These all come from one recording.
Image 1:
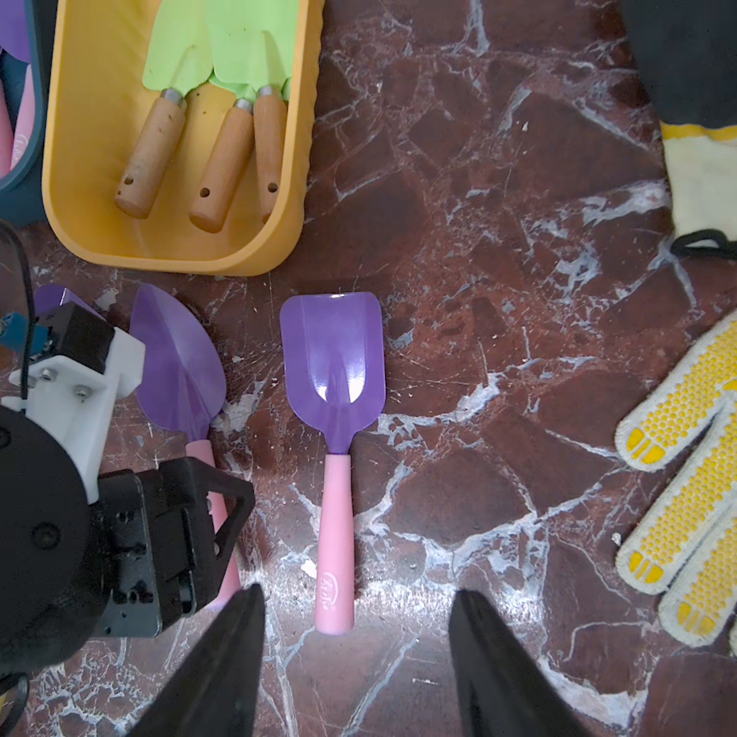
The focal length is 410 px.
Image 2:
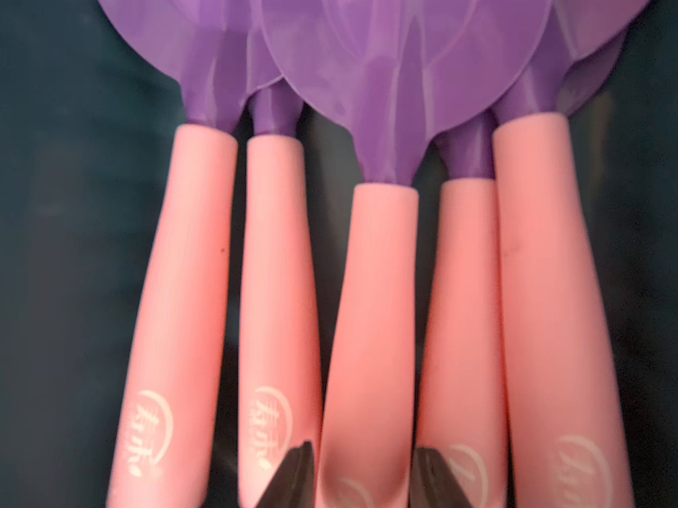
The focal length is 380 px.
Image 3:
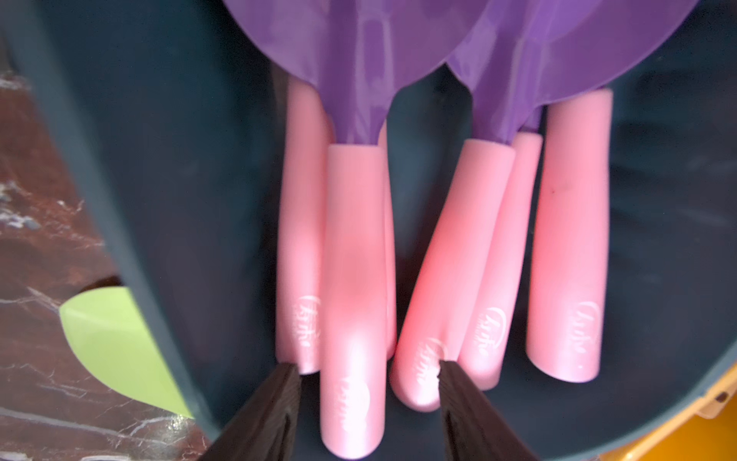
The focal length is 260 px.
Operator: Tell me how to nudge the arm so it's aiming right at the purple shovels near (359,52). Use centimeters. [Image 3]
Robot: 0.2 cm left, then 9.7 cm up
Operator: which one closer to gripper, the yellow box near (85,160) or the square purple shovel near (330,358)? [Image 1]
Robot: the square purple shovel
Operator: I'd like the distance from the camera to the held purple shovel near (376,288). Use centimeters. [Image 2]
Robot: 9.4 cm
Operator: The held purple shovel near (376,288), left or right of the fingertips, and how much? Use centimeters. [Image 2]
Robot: 0.3 cm right
